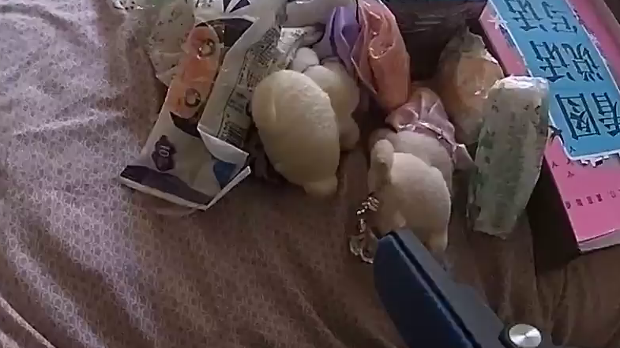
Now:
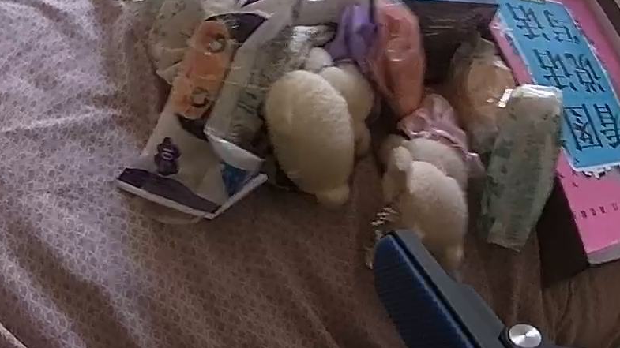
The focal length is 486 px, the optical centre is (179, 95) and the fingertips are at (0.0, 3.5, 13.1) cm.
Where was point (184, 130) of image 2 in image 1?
[179, 129]
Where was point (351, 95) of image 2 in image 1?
[337, 92]
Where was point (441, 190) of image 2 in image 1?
[424, 180]
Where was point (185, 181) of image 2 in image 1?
[181, 176]
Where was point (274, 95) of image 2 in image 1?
[259, 94]
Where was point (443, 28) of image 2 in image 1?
[430, 23]
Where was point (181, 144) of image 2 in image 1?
[176, 141]
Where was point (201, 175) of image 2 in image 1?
[195, 170]
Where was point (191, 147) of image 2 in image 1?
[186, 145]
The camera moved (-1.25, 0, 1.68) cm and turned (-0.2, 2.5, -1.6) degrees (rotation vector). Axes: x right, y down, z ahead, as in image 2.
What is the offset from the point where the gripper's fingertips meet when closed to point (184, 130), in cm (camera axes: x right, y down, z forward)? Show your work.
Match in image 1: (179, 129)
Lens distortion: small
With the camera's turn undone = (179, 129) rotated by (0.2, -2.5, 1.6) degrees = (157, 127)
Parallax in x = 157 − 184 = -27 px
Pixels from centre = 157 − 179 = -22 px
Depth = (focal length × move right − pixels from centre × move ahead) / parallax = (486 × (-1.25) − (-22) × 1.68) / (-27) = (-607.5 − (-36.96)) / (-27) = -570.54 / (-27) = 21.1 cm
Right of the camera = (x − centre x) × depth / focal length = (184 − 179) × 21.1 / 486 = 0.2 cm
Down from the camera = (y − centre y) × depth / focal length = (130 − 95) × 21.1 / 486 = 1.5 cm
From the fingertips = (right, down, depth) − fingertips = (0.2, 1.5, 21.1) − (0.0, 3.5, 13.1) = (0.2, -2.0, 8.0) cm
Between the fingers? no
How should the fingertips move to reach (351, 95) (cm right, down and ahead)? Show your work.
Match in image 1: (337, 92)
Lens distortion: too large to triangulate
Depth by eye ≈ 20.8 cm
Right of the camera ≈ 7.7 cm
Down from the camera ≈ 0.0 cm
From the fingertips = (right, down, depth) − fingertips = (7.7, 0.0, 20.8) − (0.0, 3.5, 13.1) = (7.7, -3.5, 7.7) cm
Between the fingers? no
